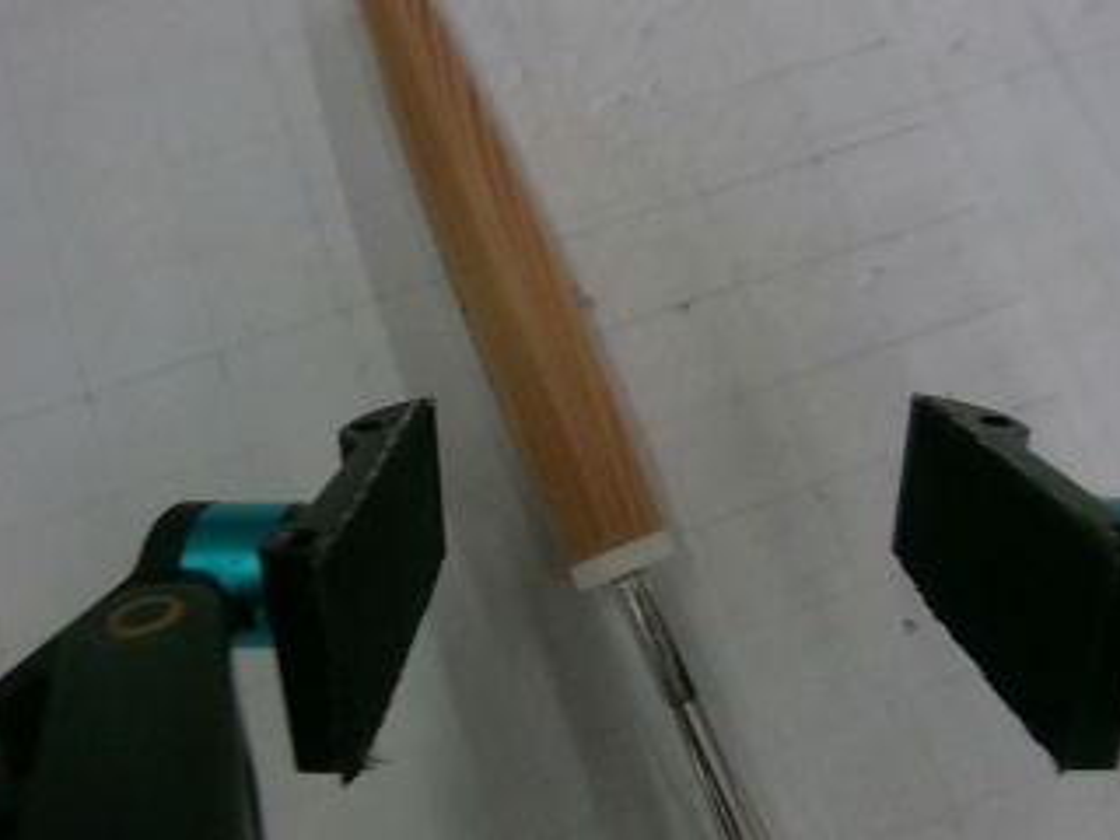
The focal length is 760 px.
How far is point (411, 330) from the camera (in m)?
0.140
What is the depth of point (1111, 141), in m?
0.150
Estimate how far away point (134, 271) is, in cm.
14.1
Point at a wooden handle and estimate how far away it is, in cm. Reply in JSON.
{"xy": [533, 337], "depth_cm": 11.8}
